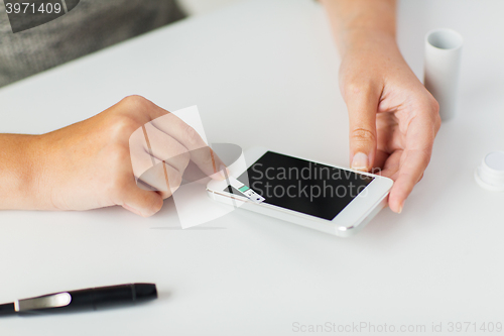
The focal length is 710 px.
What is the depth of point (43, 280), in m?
0.483
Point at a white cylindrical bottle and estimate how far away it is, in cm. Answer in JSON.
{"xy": [444, 69], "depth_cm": 56.9}
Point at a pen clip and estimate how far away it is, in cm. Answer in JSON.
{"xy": [43, 302], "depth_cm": 45.4}
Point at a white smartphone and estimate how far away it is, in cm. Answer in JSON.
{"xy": [303, 192], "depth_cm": 50.7}
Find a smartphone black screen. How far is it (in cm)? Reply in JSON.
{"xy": [302, 185], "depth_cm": 51.4}
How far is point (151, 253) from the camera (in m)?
0.495
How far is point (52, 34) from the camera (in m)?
0.719
